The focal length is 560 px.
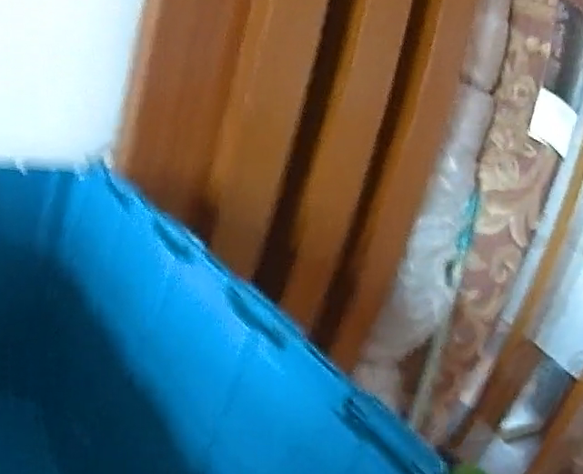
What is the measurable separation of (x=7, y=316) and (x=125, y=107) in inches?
11.50

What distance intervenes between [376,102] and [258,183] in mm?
215

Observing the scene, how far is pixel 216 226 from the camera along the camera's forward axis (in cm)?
72.3

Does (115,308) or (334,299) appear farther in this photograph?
(334,299)

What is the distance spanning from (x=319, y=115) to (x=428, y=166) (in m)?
0.22

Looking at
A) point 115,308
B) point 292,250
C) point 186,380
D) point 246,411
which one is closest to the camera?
point 246,411

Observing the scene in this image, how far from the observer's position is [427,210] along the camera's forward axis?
0.94 metres

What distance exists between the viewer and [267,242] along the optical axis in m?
0.82

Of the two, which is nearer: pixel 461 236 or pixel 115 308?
pixel 115 308

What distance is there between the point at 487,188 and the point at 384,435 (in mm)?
832

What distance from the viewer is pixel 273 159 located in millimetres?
727

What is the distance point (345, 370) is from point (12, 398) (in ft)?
1.90

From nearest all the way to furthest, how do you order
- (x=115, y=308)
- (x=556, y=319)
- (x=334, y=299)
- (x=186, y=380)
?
(x=186, y=380)
(x=115, y=308)
(x=334, y=299)
(x=556, y=319)

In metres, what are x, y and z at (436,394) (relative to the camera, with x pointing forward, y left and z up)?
(1.083, -0.304, -0.296)

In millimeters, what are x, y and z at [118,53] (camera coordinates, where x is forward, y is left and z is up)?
(707, 214, 254)

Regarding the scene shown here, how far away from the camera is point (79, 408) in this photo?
1.641 ft

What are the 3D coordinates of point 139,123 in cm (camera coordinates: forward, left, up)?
(65.0, 17.4, 14.0)

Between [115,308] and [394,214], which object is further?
[394,214]

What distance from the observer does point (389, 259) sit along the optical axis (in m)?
0.92

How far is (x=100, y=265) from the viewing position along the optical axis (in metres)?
0.49

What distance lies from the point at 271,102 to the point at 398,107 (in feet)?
0.79

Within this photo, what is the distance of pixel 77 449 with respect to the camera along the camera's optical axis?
495 mm

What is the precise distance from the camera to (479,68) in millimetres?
938
